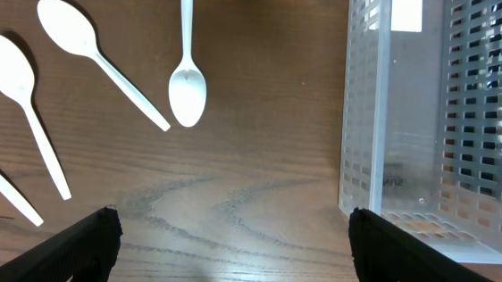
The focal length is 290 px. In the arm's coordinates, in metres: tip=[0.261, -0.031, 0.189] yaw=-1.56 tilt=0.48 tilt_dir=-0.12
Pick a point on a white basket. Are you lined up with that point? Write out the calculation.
White basket: at (429, 155)
Spot straight below the gripper: (216, 159)
Gap right in the picture ≈ 0.225 m
Gap up in the picture ≈ 0.004 m
Picture right, in the arm's axes = (cos(yaw), sin(yaw)) = (cos(-1.56), sin(-1.56)) = (0.011, -1.000)
Picture up, in the arm's axes = (-sin(yaw), cos(yaw)) = (1.000, 0.011)
Move = gap right × picture right + gap up × picture up = 0.225 × (0.011, -1.000) + 0.004 × (1.000, 0.011) = (0.006, -0.225) m
Target = tip + move = (0.261, -0.031) + (0.006, -0.225) = (0.267, -0.256) m
Distance to move = √(0.006² + (-0.225)²) = 0.225 m
Lined up (within 0.02 m)? 0.225 ≥ 0.02, so no
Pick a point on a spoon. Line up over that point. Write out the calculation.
Spoon: at (67, 27)
Spot straight below the gripper: (216, 159)
Gap right in the picture ≈ -0.149 m
Gap up in the picture ≈ 0.130 m
Picture right, in the arm's axes = (cos(yaw), sin(yaw)) = (cos(-1.56), sin(-1.56)) = (0.011, -1.000)
Picture up, in the arm's axes = (-sin(yaw), cos(yaw)) = (1.000, 0.011)
Move = gap right × picture right + gap up × picture up = -0.149 × (0.011, -1.000) + 0.130 × (1.000, 0.011) = (0.128, 0.150) m
Target = tip + move = (0.261, -0.031) + (0.128, 0.150) = (0.389, 0.119) m
Distance to move = √(0.128² + 0.150²) = 0.197 m
Lined up already (within 0.02 m)? 0.197 ≥ 0.02, so no
